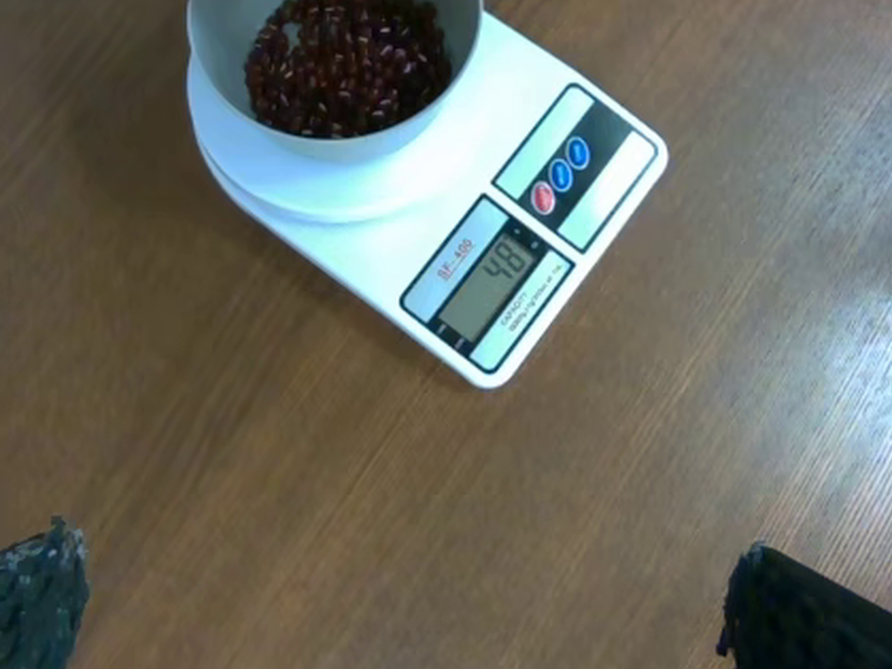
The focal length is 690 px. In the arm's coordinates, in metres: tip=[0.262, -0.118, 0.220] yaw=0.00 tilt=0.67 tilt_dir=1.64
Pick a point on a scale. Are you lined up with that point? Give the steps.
Scale: at (461, 228)
Going straight down, the gripper lands at: (440, 514)
Error right in the image ≈ 0.010 m
Error up in the image ≈ 0.132 m
Image right, in the arm's axes = (cos(yaw), sin(yaw)) = (cos(0.00), sin(0.00)) = (1.000, 0.000)
Image up, in the arm's axes = (-sin(yaw), cos(yaw)) = (0.000, 1.000)
Move = error right * image right + error up * image up = 0.010 * (1.000, 0.000) + 0.132 * (0.000, 1.000) = (0.010, 0.132) m
Target = tip + move = (0.262, -0.118) + (0.010, 0.132) = (0.272, 0.014) m
Length of the move = sqrt(0.010^2 + 0.132^2) = 0.132 m
Lined up (within 0.02 m)? 0.132 >= 0.02, so no
